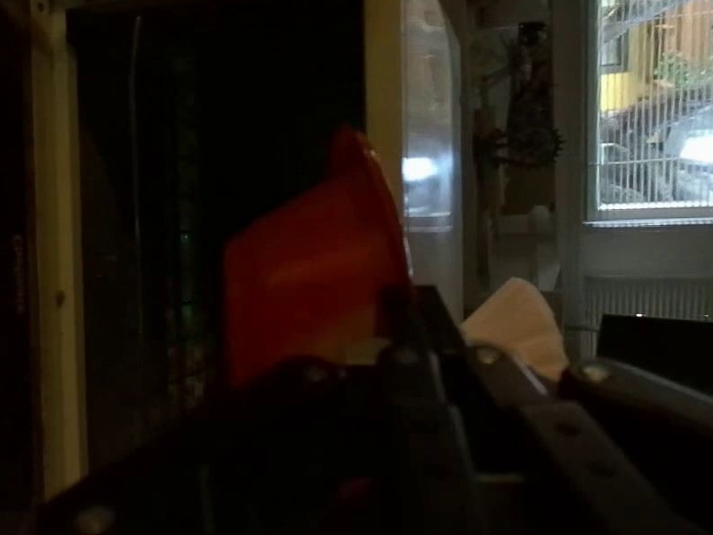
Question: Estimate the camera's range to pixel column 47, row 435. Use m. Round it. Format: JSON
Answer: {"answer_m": 0.31}

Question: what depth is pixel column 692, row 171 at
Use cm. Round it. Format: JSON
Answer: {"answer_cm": 219}

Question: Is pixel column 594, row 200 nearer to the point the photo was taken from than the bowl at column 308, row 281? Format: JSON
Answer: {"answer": false}

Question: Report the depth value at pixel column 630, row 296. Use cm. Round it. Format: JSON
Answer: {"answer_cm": 228}

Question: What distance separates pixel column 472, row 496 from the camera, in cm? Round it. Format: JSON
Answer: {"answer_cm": 8}

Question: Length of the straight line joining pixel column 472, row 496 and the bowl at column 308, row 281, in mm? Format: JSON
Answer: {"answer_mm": 105}

